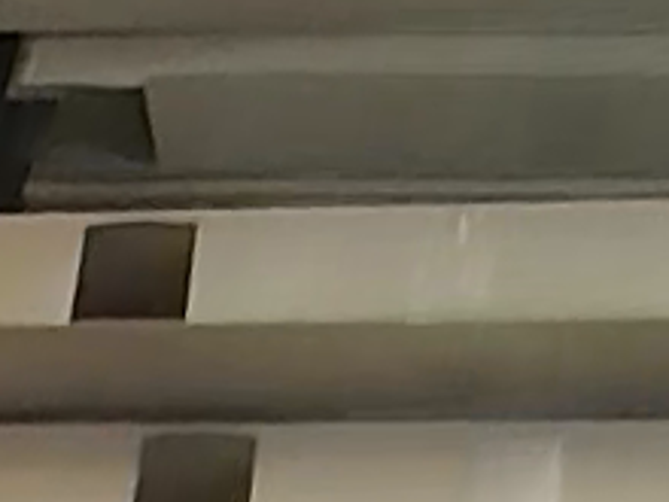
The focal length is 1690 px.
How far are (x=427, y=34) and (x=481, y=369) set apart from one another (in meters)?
0.20

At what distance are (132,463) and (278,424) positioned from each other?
0.09 metres

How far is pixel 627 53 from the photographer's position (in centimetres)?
97.8

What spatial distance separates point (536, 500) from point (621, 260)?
0.487 ft

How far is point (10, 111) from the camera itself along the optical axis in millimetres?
1194

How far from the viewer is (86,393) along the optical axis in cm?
101.9

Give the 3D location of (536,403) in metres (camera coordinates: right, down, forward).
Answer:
(0.117, 0.088, 0.983)

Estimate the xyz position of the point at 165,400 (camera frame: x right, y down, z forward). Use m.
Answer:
(-0.100, 0.088, 1.014)

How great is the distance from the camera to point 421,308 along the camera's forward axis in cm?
98.1

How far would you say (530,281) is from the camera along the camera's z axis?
963 millimetres

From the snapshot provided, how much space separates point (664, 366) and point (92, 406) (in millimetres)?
338

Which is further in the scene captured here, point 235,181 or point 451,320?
point 235,181

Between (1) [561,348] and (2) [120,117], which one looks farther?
(2) [120,117]

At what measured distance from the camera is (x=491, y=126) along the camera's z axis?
39.78 inches

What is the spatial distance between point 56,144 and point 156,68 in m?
0.10

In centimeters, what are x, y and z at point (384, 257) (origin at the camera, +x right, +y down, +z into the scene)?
(2.9, 0.3, 98.1)

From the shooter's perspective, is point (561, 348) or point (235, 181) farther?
point (235, 181)

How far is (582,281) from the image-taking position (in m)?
0.95

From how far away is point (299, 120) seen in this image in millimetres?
1030

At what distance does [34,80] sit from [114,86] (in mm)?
65

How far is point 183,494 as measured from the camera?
3.313 ft
